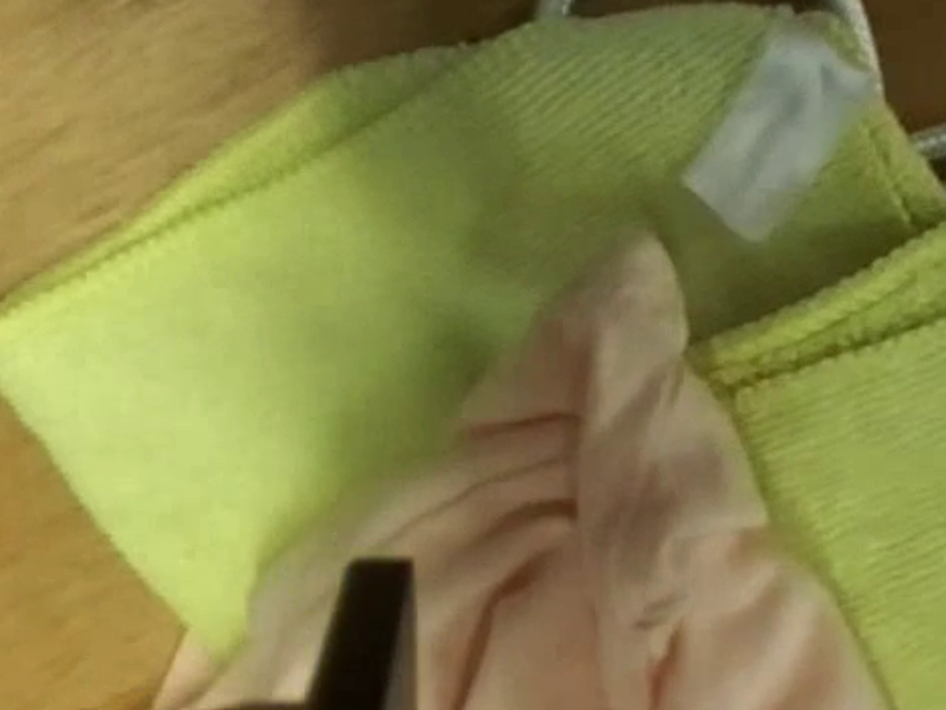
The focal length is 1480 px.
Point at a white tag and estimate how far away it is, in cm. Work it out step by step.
Position in the image: (803, 91)
Edge pixels: (716, 213), (834, 46)
Apparent span = sqrt((834 - 716)**2 + (213 - 46)**2) = 204 px
Physical span ~ 3.2 cm
Depth = focal length * physical span / apparent span = 1480 * 3.2 / 204 = 23.2 cm
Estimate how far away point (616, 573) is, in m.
0.21
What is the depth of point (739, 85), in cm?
23.7
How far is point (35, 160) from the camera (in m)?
0.26
